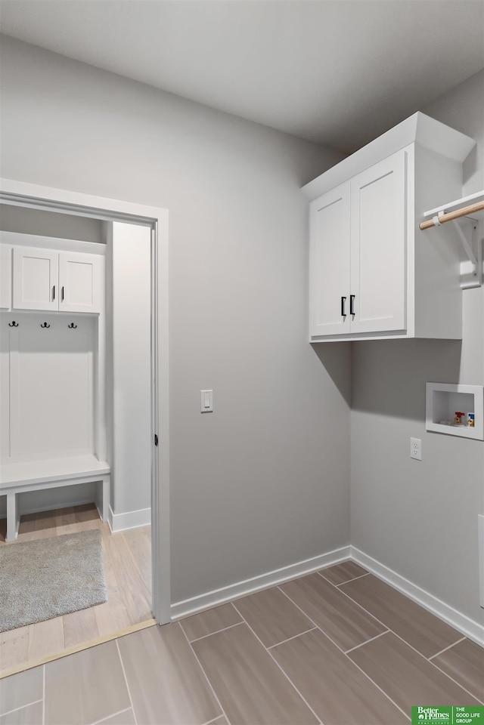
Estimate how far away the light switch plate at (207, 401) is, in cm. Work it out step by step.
Endpoints: (206, 389), (206, 413)
Physical size ~ 12.6 cm
Apparent size = 413 - 389 = 24 px
Focal length ~ 380 px
Distance = focal length * physical size / apparent size = 380 * 12.6 / 24 = 199.5 cm
